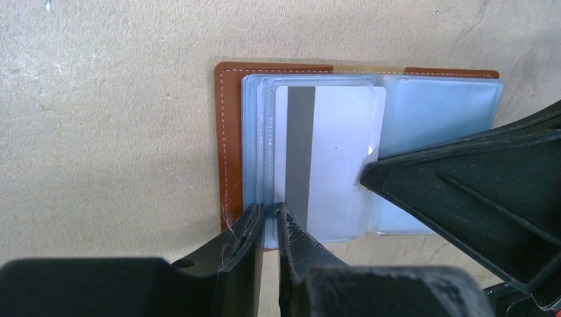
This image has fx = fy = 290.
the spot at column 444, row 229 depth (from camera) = 13 centimetres
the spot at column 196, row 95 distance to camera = 13 centimetres
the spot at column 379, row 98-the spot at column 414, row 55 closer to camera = the spot at column 379, row 98
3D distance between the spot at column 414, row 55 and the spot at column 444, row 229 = 10 centimetres
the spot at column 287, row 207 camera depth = 13 centimetres
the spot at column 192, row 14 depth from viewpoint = 12 centimetres
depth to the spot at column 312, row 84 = 13 centimetres
